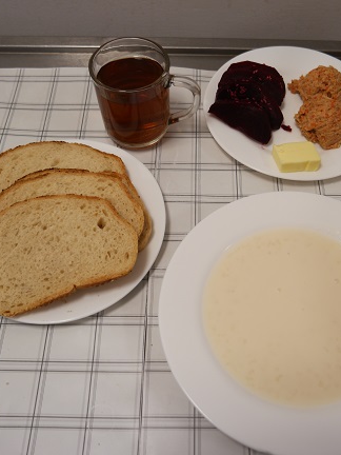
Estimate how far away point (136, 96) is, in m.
0.418
